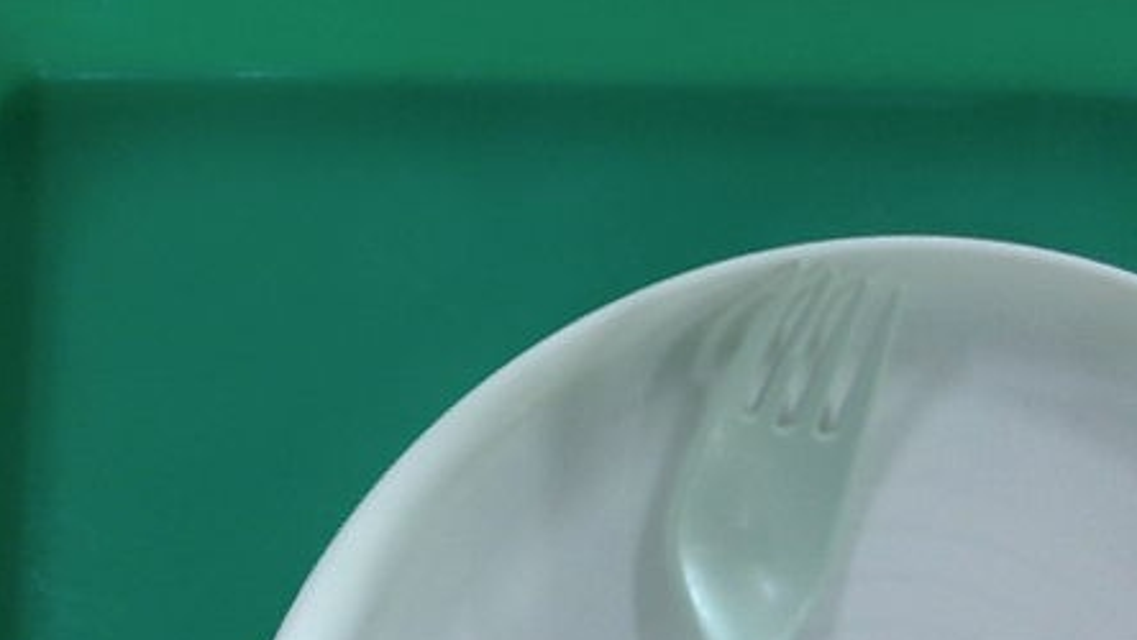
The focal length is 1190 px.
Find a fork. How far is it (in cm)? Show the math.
Position in the image: (759, 518)
Edges: (663, 551), (813, 603)
Size in the image = √((813 − 663)² + (603 − 551)²) = 159 px
Physical size ≈ 2.3 cm
Distance = focal length × physical size ÷ size in the image = 1190 × 2.3 ÷ 159 = 17.2 cm
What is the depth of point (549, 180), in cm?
18.2
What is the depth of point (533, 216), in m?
0.18
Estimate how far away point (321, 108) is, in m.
0.18
